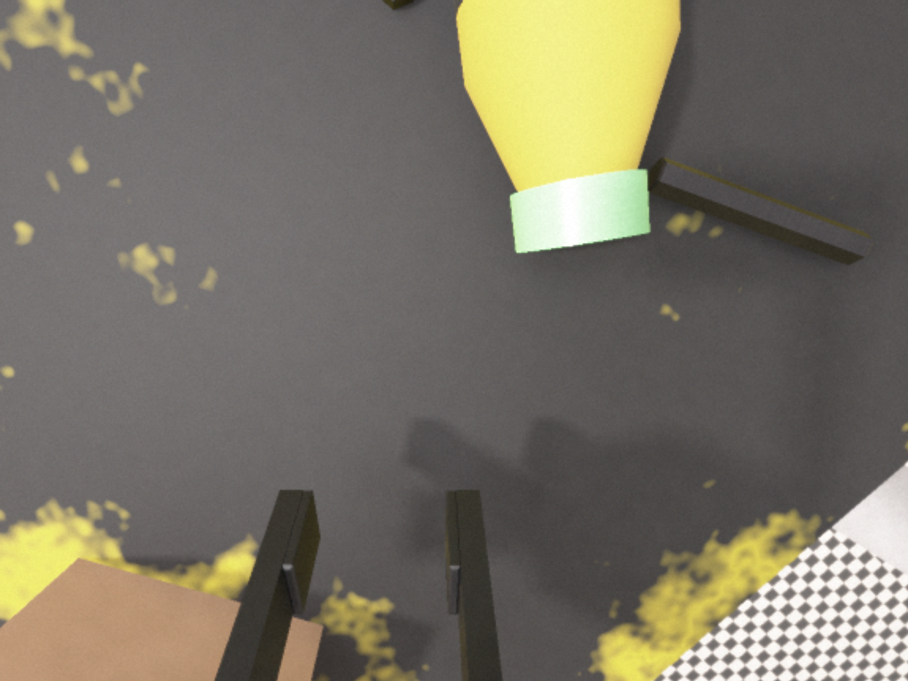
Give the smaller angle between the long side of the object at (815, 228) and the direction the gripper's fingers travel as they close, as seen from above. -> roughly 18°
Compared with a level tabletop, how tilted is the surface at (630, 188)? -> roughly 28°
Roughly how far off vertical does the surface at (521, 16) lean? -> roughly 52°
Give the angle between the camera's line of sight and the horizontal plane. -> roughly 80°
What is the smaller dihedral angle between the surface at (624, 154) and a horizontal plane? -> roughly 34°
